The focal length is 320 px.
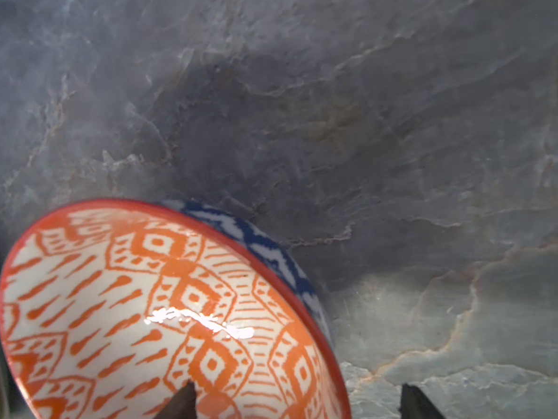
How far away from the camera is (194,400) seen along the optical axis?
95 millimetres

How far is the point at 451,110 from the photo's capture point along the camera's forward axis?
0.103 meters

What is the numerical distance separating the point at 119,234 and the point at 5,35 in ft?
0.334

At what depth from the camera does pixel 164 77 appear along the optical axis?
5.11 inches

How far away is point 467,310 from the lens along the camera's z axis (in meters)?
0.120

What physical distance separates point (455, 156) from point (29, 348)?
6.27 inches

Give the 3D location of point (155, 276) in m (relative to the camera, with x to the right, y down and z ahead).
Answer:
(-0.052, 0.027, 0.138)

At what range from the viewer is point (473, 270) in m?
0.115

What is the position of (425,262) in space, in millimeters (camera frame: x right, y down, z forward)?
(57, 19, 119)

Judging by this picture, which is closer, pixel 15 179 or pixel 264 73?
pixel 264 73

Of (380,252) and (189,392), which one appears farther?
(380,252)

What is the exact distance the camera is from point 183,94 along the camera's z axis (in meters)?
0.129

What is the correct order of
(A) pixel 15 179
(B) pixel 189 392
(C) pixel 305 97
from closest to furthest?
(B) pixel 189 392, (C) pixel 305 97, (A) pixel 15 179

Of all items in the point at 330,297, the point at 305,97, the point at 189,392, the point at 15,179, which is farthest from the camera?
the point at 15,179

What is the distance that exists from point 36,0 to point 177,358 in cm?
15.0

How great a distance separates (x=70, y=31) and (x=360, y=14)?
11.5 centimetres

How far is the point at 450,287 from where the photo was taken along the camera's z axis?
0.119 m

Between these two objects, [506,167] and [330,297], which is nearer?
[506,167]

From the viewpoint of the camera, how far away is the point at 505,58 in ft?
0.311

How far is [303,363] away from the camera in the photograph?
0.409 feet

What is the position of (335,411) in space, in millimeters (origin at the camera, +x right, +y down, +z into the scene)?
(16, 51, 84)
